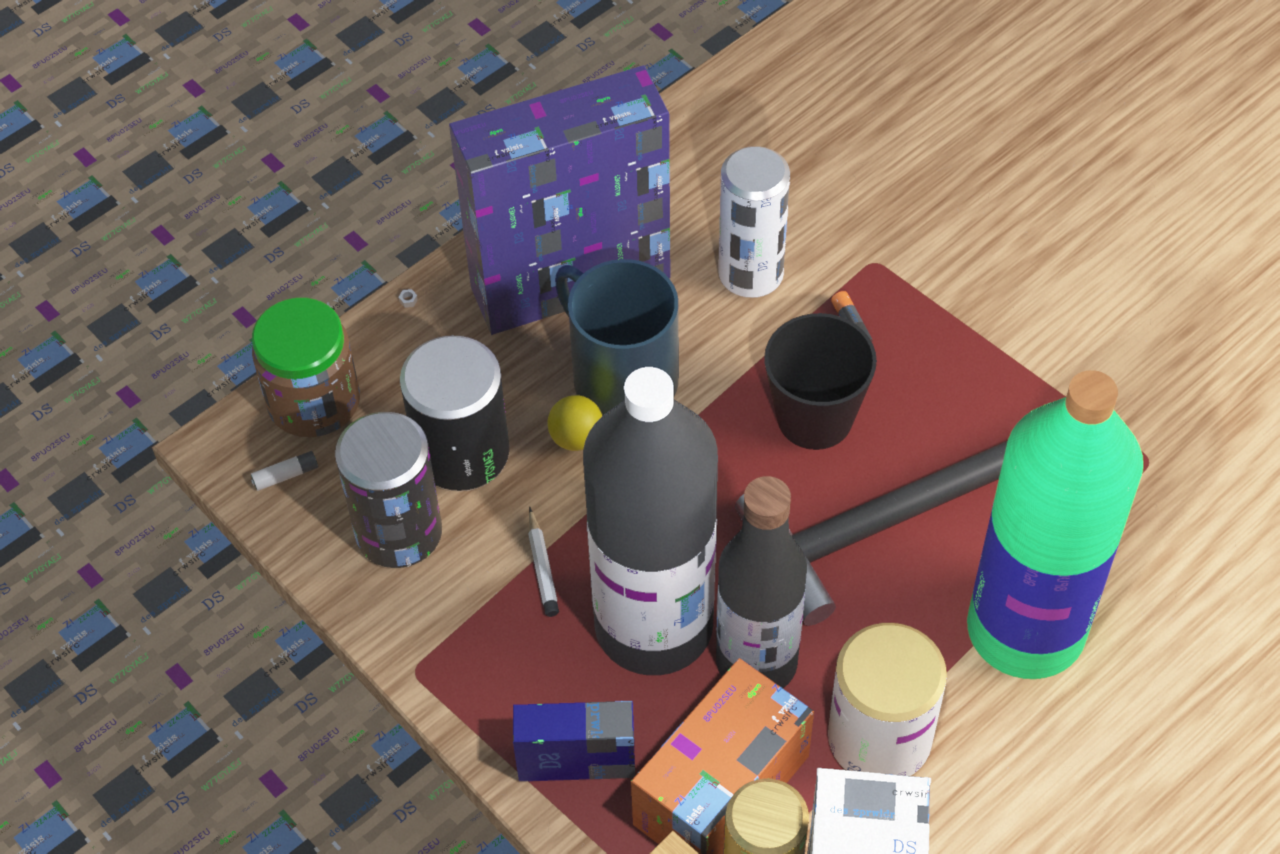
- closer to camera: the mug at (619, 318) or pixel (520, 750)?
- Between the mug at (619, 318) and pixel (520, 750), the lens is nearest to pixel (520, 750).
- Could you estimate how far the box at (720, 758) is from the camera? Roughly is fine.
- In camera coordinates, the box at (720, 758) has a depth of 1.5 m.
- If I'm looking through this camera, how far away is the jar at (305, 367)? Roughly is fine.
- Looking through the camera, the jar at (305, 367) is about 1.6 m away.
